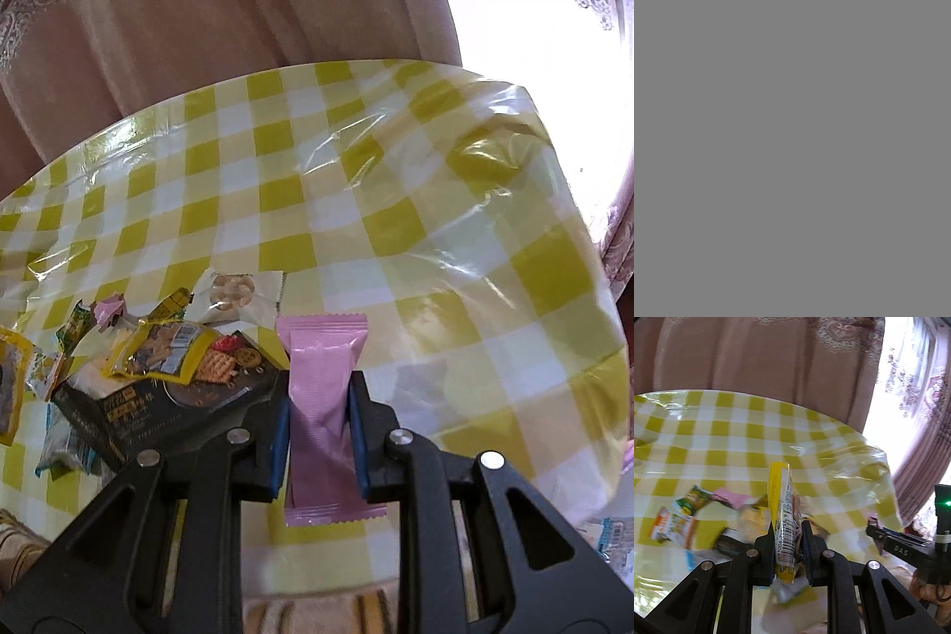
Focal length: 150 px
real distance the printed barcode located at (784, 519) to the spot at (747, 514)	6.7 inches
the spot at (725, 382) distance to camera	16.4 inches
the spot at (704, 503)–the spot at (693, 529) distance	2.3 inches
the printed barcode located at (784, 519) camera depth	3.6 inches
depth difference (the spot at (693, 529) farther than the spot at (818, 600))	1.2 inches
